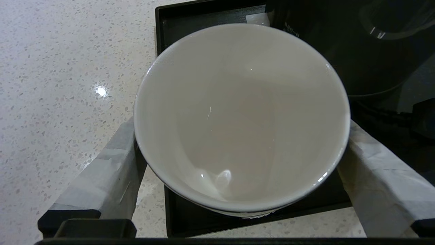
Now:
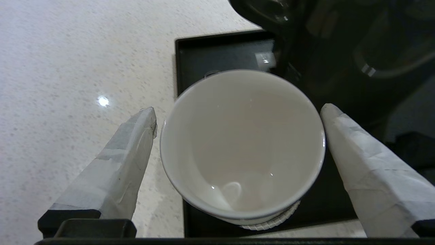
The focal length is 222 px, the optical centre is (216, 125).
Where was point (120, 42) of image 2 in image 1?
[96, 14]
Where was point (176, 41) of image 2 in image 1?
[156, 9]
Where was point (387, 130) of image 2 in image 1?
[401, 98]
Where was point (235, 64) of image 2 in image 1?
hidden
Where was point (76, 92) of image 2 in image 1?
[47, 72]
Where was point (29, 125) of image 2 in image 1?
out of view
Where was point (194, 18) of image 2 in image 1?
out of view
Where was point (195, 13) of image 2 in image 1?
out of view
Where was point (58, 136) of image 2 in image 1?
[27, 121]
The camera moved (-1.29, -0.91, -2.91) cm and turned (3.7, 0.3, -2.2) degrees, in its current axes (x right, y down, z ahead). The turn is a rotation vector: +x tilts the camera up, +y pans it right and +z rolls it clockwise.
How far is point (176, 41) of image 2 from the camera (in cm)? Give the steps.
Same point in image 1: (156, 9)
Lens distortion: small
With the camera's turn undone = (156, 9) rotated by (-3.7, -0.3, 2.2) degrees = (161, 24)
Shift in y = 24 - 41 = -17 px
Pixels from centre = 24 - 125 = -101 px
Depth = (focal length * move down - pixels from centre * move ahead) / shift = (222 * (-0.91) - (-101) * (-2.91)) / (-17) = (-202.02 - 293.91) / (-17) = -495.93 / (-17) = 29.2 cm
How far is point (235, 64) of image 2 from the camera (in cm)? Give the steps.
Same point in image 1: hidden, so can't triangulate
Estimated depth ≈ 28.7 cm
